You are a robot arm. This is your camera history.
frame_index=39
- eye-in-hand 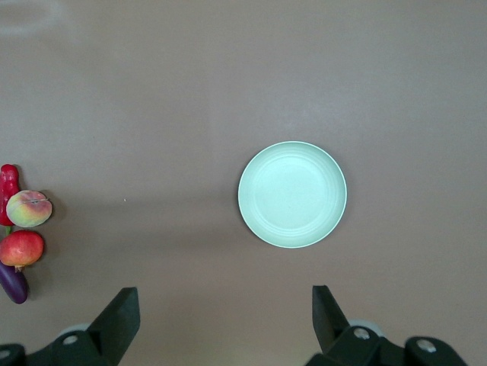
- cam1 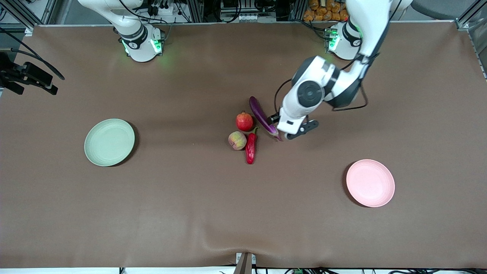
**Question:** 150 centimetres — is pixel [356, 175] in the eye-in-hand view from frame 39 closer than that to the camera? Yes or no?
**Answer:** Yes.

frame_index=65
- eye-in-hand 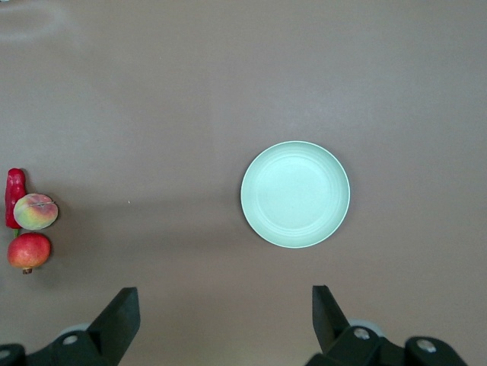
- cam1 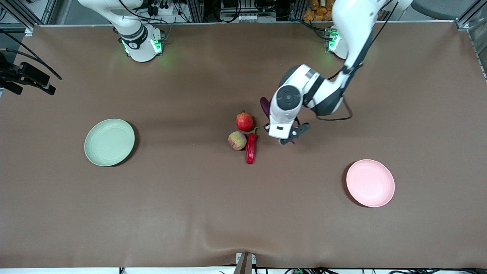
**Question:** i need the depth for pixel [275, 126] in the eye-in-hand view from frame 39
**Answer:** 62.6 centimetres.

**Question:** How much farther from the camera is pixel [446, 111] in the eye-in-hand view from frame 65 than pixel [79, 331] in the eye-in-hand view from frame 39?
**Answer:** 48.7 centimetres.

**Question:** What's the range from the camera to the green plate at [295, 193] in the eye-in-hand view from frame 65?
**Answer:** 63.2 centimetres.

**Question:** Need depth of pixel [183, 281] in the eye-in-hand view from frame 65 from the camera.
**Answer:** 68.3 centimetres.

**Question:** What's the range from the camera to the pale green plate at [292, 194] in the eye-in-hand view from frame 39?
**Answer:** 63.4 centimetres.

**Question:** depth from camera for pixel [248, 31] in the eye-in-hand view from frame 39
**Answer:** 60.6 centimetres.

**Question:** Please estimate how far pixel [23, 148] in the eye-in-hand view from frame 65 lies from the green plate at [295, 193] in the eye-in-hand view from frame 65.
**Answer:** 63.3 centimetres.

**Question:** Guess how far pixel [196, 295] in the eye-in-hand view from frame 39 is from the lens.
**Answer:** 68.1 centimetres.

